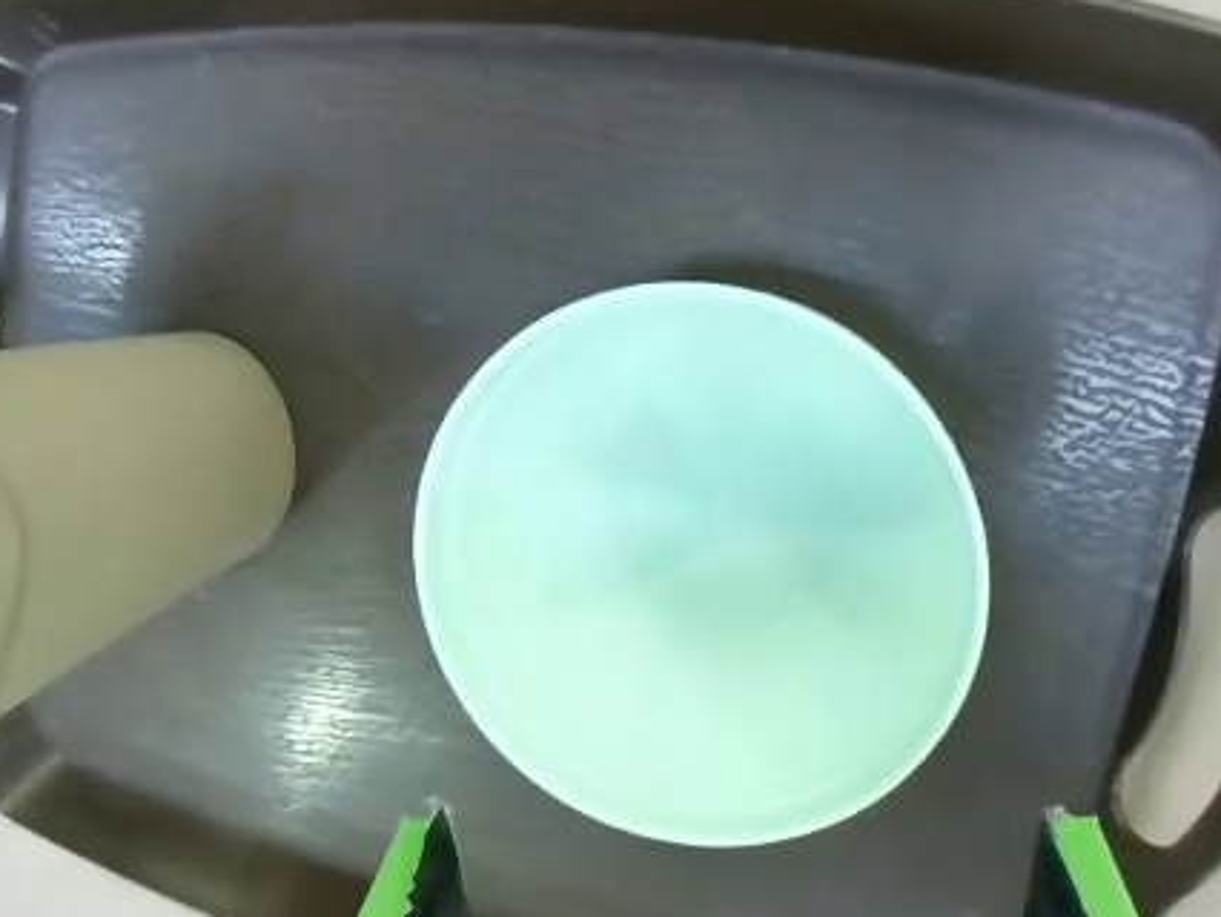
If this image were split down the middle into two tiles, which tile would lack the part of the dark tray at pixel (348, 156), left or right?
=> Right
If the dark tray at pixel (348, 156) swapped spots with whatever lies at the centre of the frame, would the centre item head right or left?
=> Left
